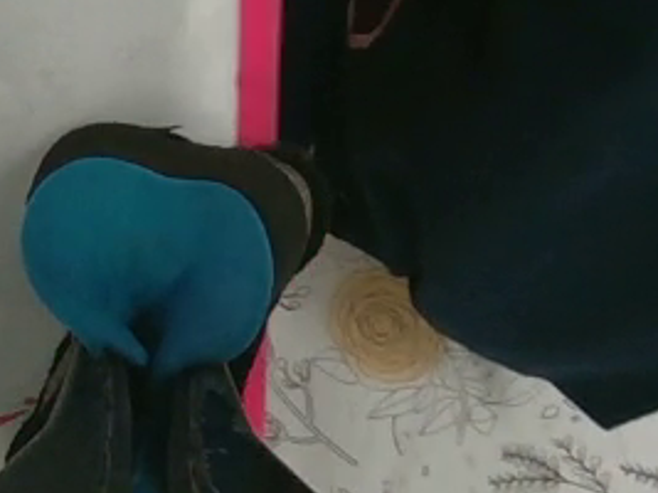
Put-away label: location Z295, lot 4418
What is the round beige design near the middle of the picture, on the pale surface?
A rose-like flower
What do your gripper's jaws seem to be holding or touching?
They seem to be touching a rounded teal-blue piece with a dark backing.
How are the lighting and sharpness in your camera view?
The view is fairly dim and slightly blurry, with little detail in the dark areas.
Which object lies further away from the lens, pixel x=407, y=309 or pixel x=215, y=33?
That's pixel x=407, y=309.
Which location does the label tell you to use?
Z295
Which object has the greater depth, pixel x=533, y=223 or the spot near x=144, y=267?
Pixel x=533, y=223 is further away.
